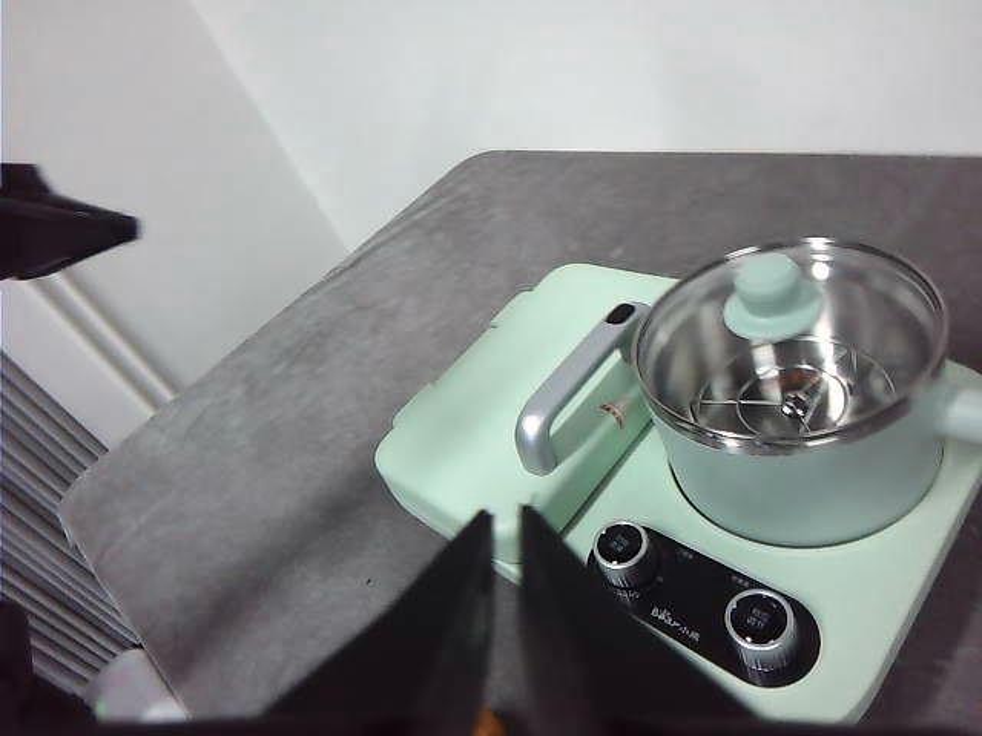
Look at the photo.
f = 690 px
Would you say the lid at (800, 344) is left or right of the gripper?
right

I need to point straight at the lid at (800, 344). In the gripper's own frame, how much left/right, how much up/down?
15.3 centimeters to the right; 4.8 centimeters down

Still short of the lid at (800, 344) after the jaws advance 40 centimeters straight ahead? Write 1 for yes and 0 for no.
0

